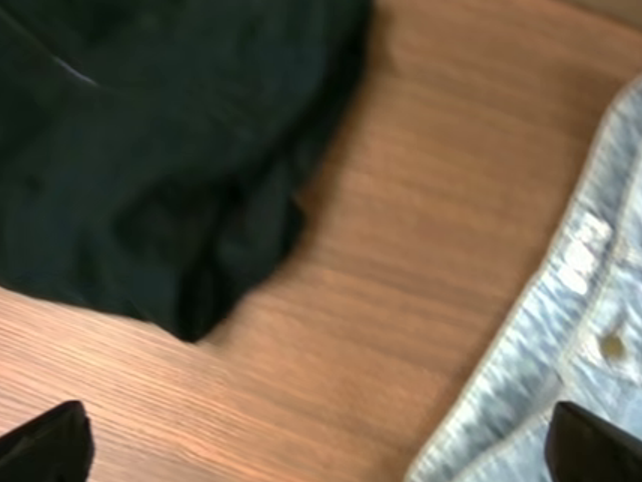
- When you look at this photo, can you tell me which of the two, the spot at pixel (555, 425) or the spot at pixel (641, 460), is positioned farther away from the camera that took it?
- The spot at pixel (555, 425).
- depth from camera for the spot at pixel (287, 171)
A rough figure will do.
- About 0.27 m.
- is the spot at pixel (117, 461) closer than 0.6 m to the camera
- Yes.
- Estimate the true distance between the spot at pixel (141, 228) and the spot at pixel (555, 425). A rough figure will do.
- About 0.20 m.
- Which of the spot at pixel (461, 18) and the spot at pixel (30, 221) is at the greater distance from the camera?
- The spot at pixel (461, 18).
